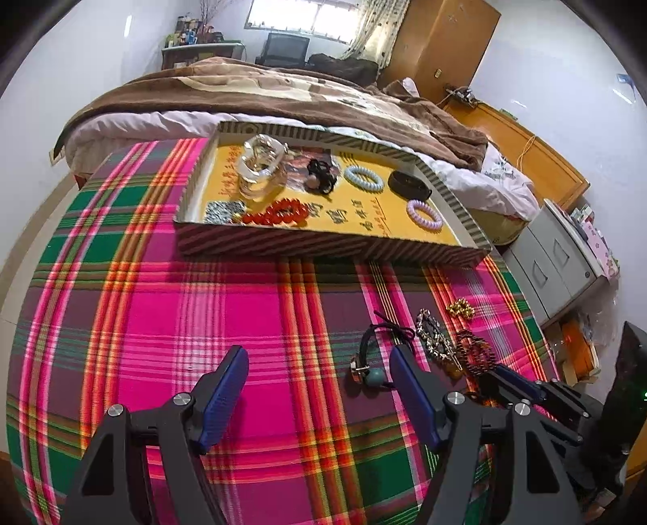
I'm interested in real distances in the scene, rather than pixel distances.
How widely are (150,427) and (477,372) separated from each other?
22.2 cm

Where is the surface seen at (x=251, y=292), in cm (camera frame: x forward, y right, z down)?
(17.2, -4.9, 0.7)

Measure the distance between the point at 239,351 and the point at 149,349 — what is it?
0.073m

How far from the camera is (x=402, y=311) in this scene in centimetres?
19.8

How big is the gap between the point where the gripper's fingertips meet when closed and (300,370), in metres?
0.029

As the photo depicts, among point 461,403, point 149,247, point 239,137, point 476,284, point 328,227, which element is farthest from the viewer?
point 239,137

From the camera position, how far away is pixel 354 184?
0.294m

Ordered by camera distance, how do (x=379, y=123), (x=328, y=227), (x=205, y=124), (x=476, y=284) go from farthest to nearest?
(x=379, y=123) → (x=205, y=124) → (x=476, y=284) → (x=328, y=227)

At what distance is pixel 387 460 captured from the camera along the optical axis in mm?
122

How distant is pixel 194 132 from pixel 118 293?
0.514 metres

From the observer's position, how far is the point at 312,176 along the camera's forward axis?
0.253 metres

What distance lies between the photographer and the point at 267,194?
0.777ft

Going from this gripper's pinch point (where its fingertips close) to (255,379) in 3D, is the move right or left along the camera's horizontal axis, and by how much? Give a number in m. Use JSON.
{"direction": "left", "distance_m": 0.038}

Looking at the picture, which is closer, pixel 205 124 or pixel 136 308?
pixel 136 308

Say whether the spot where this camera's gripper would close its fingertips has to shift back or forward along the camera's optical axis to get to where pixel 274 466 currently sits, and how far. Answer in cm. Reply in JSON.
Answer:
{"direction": "back", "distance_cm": 2.3}

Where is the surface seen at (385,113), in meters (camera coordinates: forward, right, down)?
(1.004, 0.323, -0.846)

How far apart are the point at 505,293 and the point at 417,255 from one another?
16.1 cm

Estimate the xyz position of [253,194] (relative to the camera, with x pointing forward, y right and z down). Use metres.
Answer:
(0.220, -0.064, -0.084)

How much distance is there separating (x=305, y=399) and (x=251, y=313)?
2.63 inches

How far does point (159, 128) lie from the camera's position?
0.424 m

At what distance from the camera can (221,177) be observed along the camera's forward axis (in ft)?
0.793

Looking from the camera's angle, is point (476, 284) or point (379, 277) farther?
point (476, 284)

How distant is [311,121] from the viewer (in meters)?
0.583

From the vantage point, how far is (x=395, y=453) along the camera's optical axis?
0.126 meters

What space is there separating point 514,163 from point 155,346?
182.8cm

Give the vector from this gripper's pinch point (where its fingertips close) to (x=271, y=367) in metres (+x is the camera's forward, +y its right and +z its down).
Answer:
(0.013, -0.030, 0.017)
